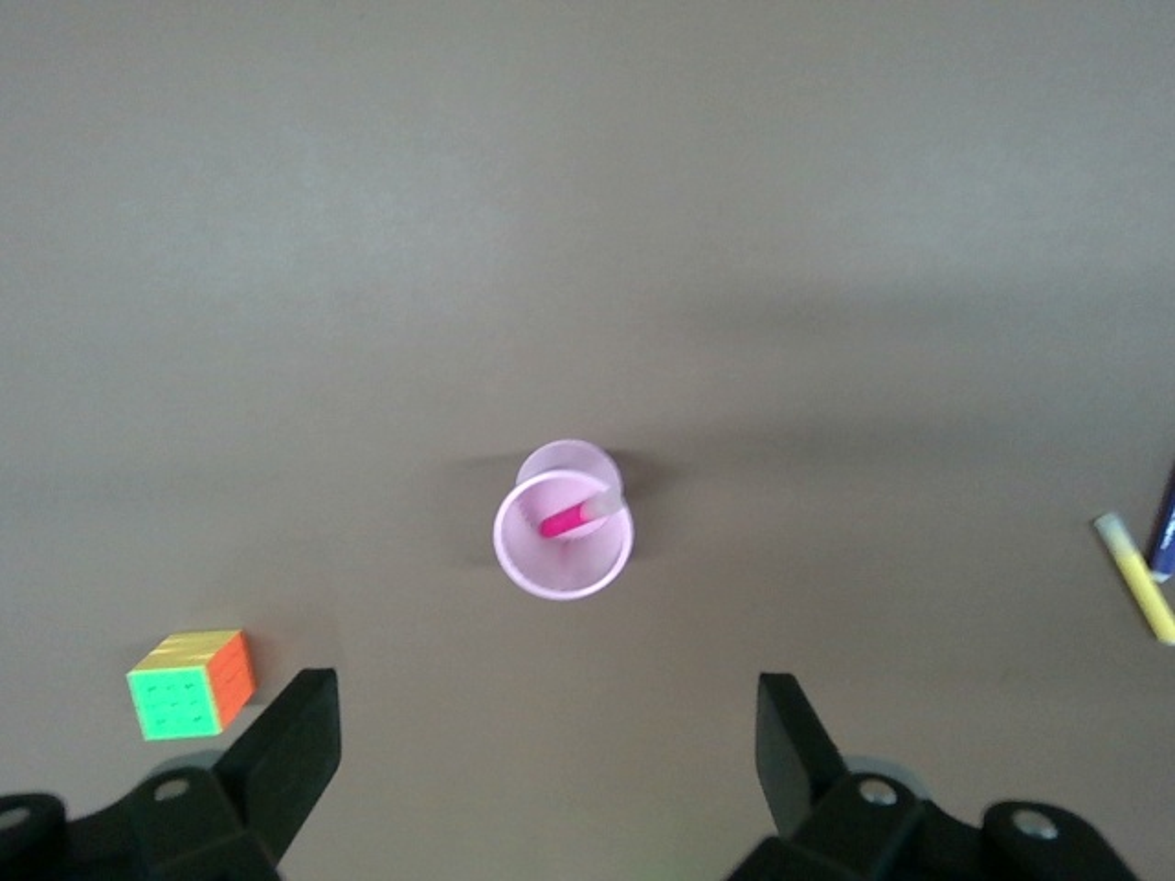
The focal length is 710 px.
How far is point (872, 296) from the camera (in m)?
0.523
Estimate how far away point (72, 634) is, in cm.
59.0
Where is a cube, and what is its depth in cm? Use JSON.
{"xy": [193, 683], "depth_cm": 53.6}
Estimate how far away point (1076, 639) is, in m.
0.593
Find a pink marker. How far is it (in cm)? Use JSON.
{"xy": [601, 505], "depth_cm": 45.7}
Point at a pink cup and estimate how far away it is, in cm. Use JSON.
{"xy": [577, 564], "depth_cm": 51.7}
